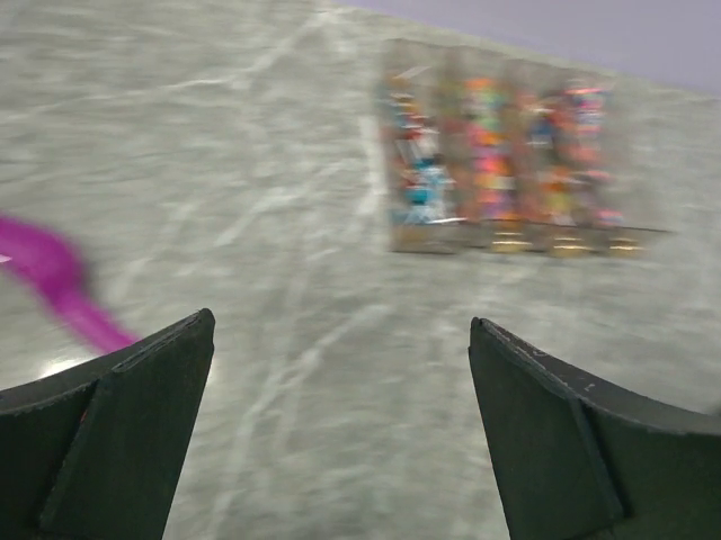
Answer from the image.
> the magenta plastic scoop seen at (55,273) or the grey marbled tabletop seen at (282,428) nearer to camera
The magenta plastic scoop is nearer.
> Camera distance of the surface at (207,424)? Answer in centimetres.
It's 34.6 centimetres away.
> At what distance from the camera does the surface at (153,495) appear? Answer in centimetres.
10.7 centimetres, roughly.
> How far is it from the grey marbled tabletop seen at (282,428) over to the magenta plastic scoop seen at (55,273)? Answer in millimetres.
It's about 204 millimetres.
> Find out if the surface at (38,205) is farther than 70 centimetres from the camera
no
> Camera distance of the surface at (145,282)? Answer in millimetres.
It's about 367 millimetres away.
